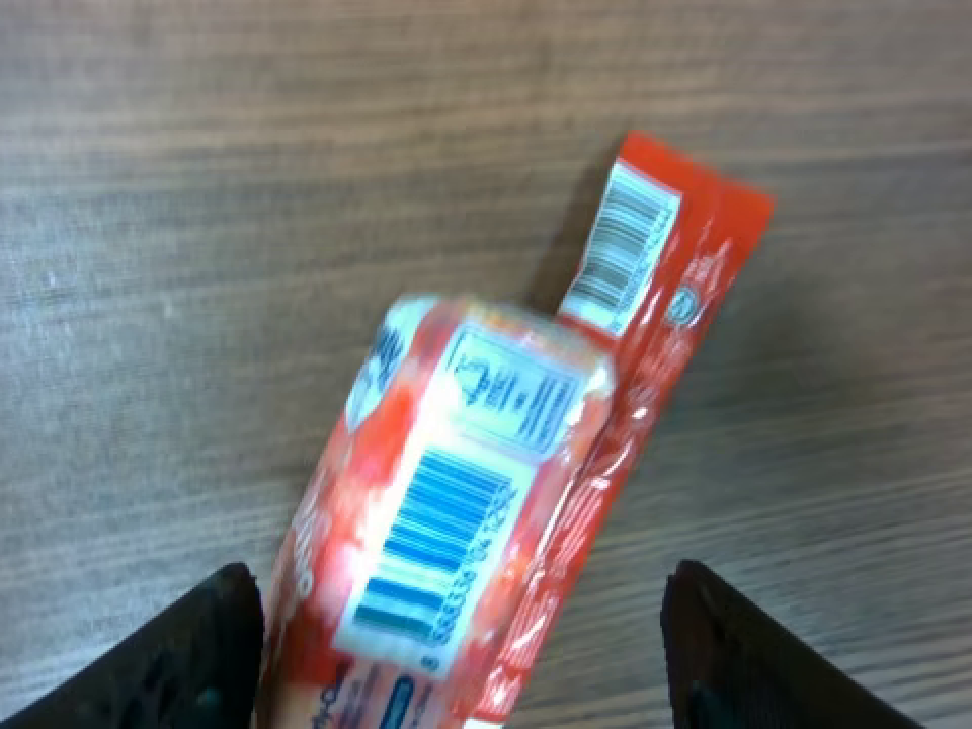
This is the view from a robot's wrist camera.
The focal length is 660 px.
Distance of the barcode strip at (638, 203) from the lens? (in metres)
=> Roughly 0.132 metres.
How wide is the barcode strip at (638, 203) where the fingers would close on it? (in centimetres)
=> Roughly 1.4 centimetres.
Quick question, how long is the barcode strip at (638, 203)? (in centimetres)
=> 3.2 centimetres.
